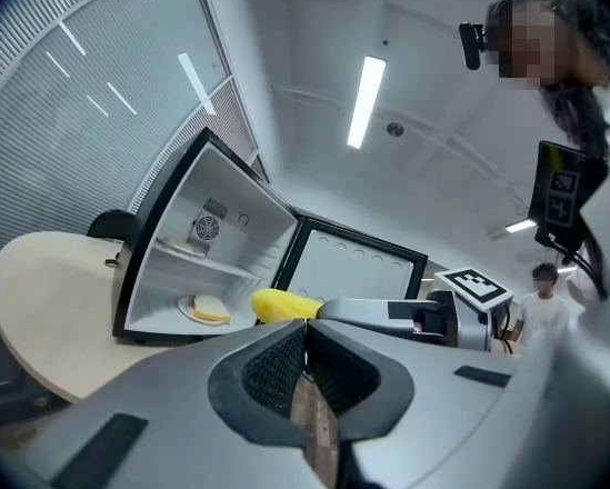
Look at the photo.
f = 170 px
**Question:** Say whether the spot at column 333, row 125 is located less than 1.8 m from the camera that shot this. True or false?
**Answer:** false

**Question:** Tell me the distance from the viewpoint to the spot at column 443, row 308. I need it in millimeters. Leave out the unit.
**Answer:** 117

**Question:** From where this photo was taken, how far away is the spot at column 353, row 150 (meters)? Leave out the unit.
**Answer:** 2.925

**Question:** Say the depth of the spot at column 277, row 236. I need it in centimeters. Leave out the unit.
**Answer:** 58.4

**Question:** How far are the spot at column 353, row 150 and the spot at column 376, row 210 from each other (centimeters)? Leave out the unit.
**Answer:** 125.7

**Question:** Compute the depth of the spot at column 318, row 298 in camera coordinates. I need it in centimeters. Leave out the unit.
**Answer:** 49.2

